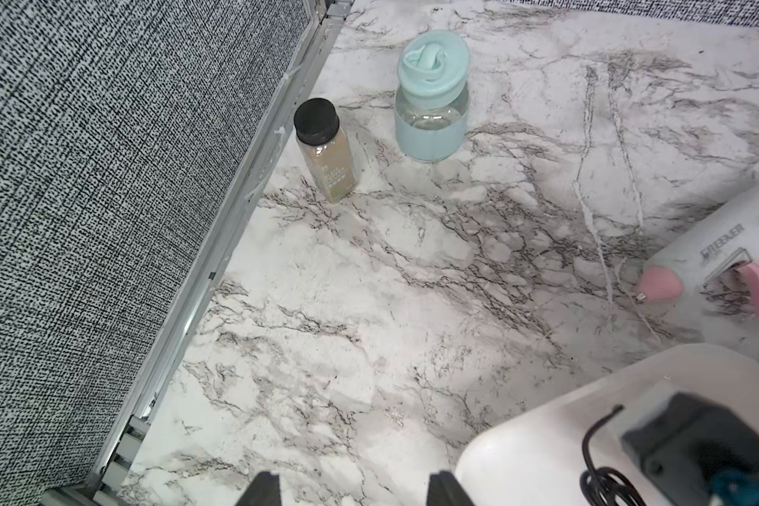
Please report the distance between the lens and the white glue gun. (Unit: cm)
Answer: 30.1
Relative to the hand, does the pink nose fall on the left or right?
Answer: right
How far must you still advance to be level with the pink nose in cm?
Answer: 21.8
